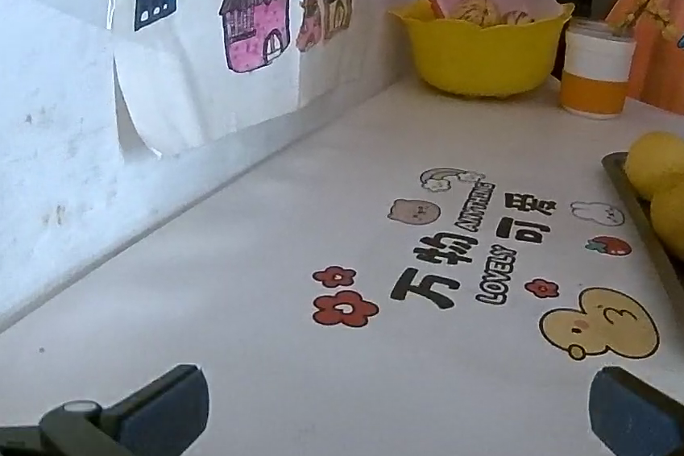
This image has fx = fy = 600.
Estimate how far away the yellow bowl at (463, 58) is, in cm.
67.9
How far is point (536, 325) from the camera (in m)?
0.276
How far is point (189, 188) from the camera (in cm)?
37.0
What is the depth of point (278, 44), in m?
0.417
